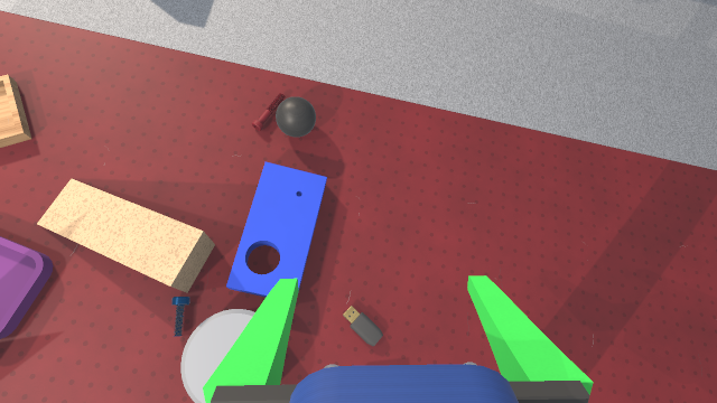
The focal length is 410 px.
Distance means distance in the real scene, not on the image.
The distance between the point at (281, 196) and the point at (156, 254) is 12.4 centimetres.
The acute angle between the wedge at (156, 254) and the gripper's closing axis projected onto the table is 24°.
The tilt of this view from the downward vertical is 20°.
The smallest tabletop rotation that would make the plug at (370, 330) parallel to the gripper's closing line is 43°.
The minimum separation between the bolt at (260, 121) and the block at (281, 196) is 4.5 centimetres.
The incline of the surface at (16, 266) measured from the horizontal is 0°.
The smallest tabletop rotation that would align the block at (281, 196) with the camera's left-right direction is 78°.
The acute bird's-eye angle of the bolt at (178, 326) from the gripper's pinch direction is 88°.
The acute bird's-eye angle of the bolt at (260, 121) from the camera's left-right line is 59°.
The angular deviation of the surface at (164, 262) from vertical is 70°.
